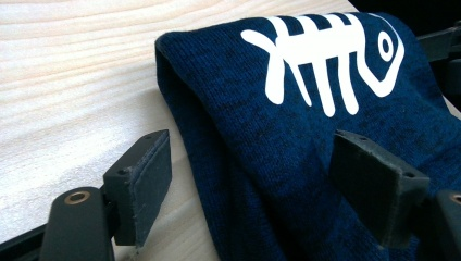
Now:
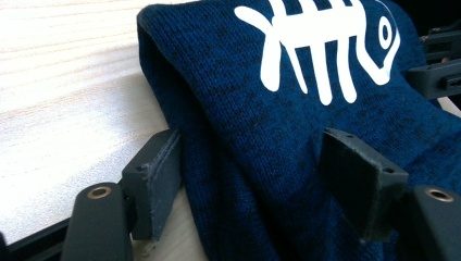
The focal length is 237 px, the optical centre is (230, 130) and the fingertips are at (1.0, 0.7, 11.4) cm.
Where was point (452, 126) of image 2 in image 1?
[458, 136]
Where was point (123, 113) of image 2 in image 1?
[142, 128]
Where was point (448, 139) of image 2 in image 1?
[453, 149]
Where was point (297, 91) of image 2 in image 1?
[301, 103]
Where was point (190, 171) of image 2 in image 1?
[203, 180]
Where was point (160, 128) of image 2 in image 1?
[175, 141]
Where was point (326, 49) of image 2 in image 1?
[327, 65]
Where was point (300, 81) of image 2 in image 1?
[304, 94]
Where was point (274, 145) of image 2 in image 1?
[278, 154]
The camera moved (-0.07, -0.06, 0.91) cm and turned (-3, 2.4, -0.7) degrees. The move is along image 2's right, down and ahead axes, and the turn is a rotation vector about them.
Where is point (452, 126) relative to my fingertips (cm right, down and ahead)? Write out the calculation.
In image 1: (458, 136)
Lens distortion: small, but the point shifts too little to triangulate reliably
Depth by eye ≈ 14.3 cm
Right of the camera ≈ 13.6 cm
Down from the camera ≈ -0.2 cm
From the fingertips = (right, down, depth) − fingertips = (13.6, -0.2, 14.3) − (1.0, 0.7, 11.4) = (12.6, -0.9, 2.9) cm
Between the fingers? no
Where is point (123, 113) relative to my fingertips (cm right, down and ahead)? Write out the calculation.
In image 1: (142, 128)
Lens distortion: small
Corrected for the turn = (142, 128) rotated by (3, -2.4, 0.7) degrees = (130, 114)
Parallax in x = 130 − 123 = 7 px, too small to triangulate
Depth by eye ≈ 10.7 cm
Right of the camera = (x − centre x) × depth / focal length = (123 − 230) × 10.7 / 237 = -4.8 cm
Down from the camera = (y − centre y) × depth / focal length = (113 − 130) × 10.7 / 237 = -0.8 cm
From the fingertips = (right, down, depth) − fingertips = (-4.8, -0.8, 10.7) − (1.0, 0.7, 11.4) = (-5.8, -1.5, -0.7) cm
Between the fingers? no
